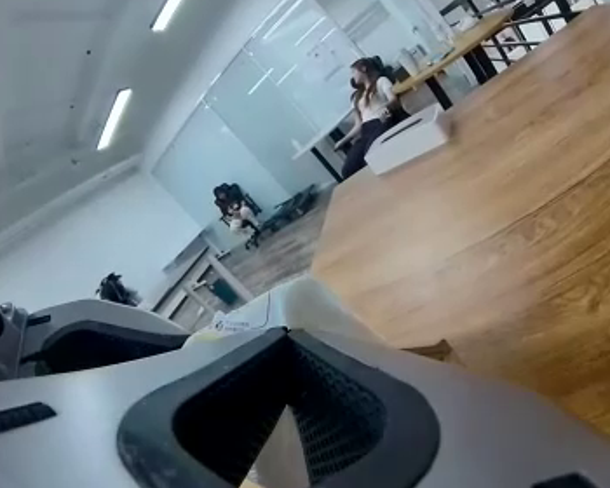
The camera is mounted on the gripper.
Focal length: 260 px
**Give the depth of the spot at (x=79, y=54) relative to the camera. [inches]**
Roughly 83.2 inches from the viewpoint.

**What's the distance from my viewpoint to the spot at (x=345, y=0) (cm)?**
Roughly 250.4 centimetres from the viewpoint.

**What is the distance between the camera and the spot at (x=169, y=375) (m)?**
0.075 metres, roughly.

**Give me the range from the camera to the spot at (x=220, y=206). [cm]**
Its depth is about 415.9 centimetres.

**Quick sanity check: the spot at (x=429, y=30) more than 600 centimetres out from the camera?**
No.

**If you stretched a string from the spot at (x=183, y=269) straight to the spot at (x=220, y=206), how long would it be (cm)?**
About 225.5 centimetres apart.

